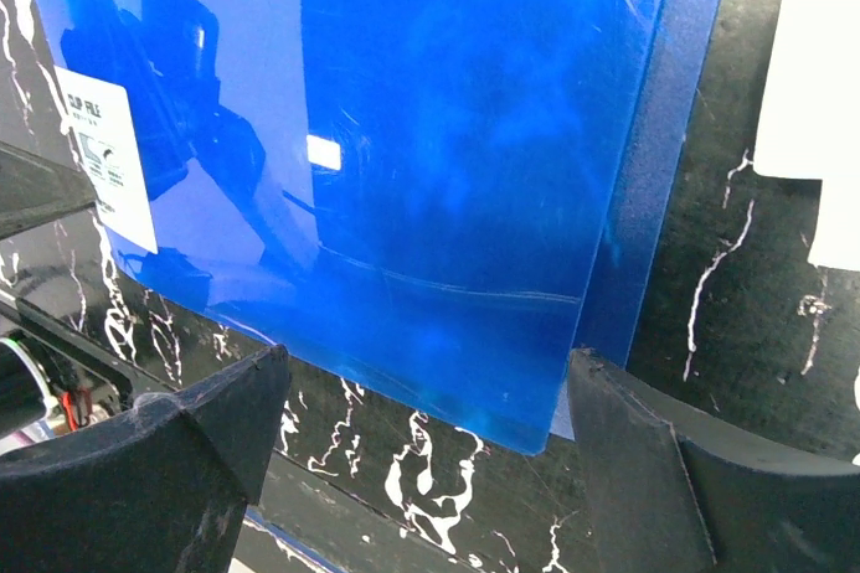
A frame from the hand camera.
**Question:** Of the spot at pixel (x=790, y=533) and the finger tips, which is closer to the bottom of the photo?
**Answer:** The spot at pixel (x=790, y=533)

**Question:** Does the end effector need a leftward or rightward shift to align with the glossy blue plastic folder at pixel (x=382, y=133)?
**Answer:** Left

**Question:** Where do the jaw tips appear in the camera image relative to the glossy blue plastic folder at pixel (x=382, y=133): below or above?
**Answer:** Below

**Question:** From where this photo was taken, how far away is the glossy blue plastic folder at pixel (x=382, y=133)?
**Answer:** 0.172 meters

